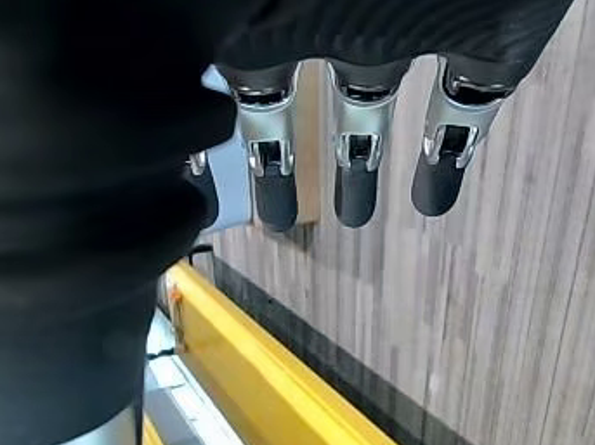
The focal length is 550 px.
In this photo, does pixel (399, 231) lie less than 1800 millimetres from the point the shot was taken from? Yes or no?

yes

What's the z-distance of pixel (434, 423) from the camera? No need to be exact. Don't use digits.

nine hundred ten millimetres

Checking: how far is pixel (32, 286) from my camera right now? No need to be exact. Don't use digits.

fifty-two millimetres

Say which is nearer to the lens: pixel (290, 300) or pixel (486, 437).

pixel (486, 437)

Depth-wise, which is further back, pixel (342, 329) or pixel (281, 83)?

pixel (342, 329)

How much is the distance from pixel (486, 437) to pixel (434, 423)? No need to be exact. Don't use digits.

one hundred eighteen millimetres

